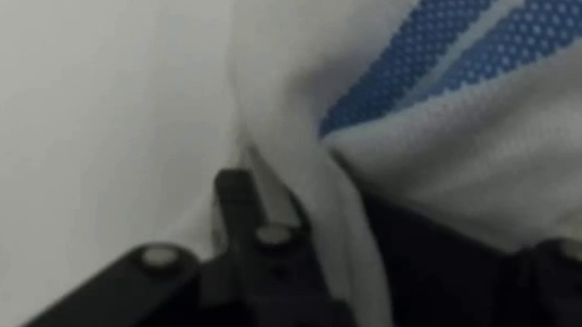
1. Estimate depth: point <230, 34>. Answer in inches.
6.8 inches
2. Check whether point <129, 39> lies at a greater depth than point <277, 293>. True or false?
true
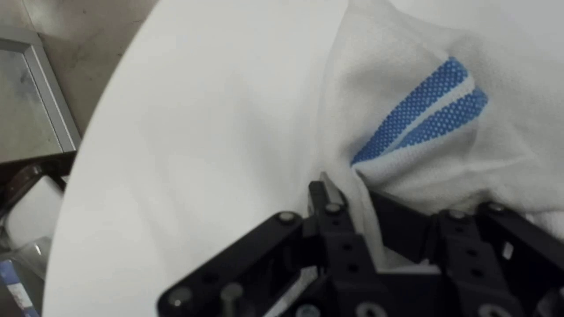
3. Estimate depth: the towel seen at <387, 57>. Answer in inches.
5.6 inches
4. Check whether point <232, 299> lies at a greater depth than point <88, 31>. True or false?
false
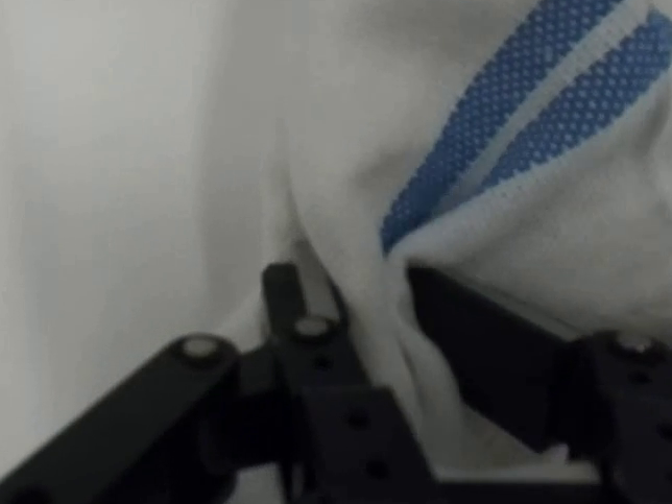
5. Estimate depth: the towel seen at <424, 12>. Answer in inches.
5.9 inches
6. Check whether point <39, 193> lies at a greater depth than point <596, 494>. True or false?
true
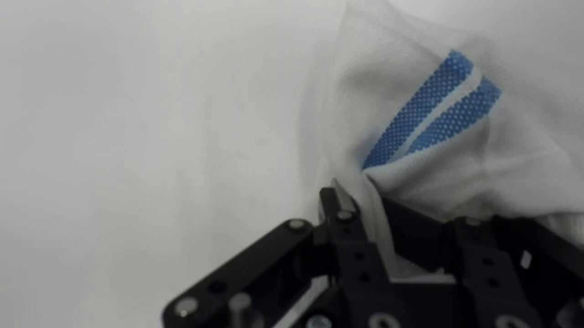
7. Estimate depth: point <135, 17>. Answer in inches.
9.3 inches
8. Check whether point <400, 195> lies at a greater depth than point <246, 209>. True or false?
false
